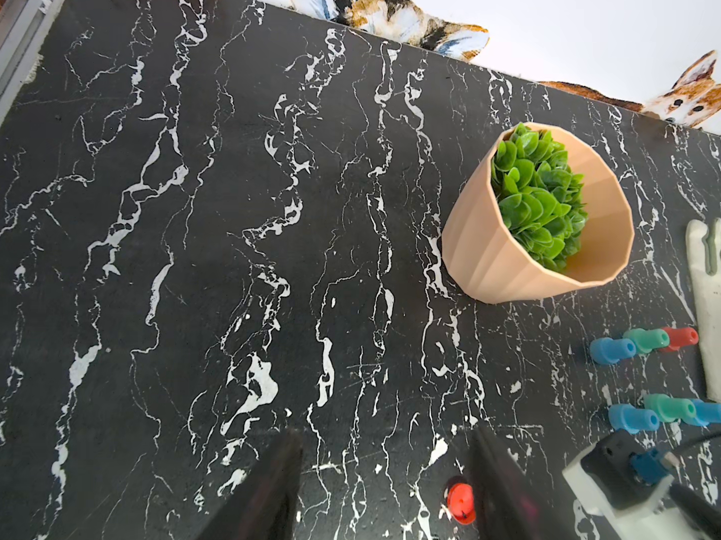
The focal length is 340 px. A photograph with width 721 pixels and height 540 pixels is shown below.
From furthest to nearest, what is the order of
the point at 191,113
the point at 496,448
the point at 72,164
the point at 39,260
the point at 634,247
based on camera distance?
1. the point at 634,247
2. the point at 191,113
3. the point at 72,164
4. the point at 39,260
5. the point at 496,448

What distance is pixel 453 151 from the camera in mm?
398

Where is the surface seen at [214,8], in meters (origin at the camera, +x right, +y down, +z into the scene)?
(-0.163, -0.276, 0.384)

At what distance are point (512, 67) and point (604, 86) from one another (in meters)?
0.163

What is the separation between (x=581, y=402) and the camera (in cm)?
33.1

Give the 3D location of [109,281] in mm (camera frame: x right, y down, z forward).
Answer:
(-193, 7, 281)

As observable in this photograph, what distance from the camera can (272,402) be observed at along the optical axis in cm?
27.8

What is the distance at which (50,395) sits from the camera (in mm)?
253

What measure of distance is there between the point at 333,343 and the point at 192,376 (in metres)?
0.109

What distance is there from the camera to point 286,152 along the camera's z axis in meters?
0.348

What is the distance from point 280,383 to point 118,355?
0.118 meters

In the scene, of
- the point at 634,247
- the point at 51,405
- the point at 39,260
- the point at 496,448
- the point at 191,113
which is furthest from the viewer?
the point at 634,247

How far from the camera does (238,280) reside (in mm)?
300

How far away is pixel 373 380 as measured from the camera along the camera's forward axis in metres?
0.297

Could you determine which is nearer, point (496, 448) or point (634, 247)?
point (496, 448)

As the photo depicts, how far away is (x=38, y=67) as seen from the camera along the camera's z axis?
1.057ft

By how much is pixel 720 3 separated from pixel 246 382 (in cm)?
69.2

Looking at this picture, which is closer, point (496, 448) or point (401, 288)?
point (496, 448)

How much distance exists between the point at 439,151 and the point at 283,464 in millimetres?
373

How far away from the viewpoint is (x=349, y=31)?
0.419 metres

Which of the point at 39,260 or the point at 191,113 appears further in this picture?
the point at 191,113

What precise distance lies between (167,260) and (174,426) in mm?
121

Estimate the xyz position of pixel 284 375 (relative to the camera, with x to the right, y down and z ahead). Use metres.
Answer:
(-0.060, 0.080, 0.285)
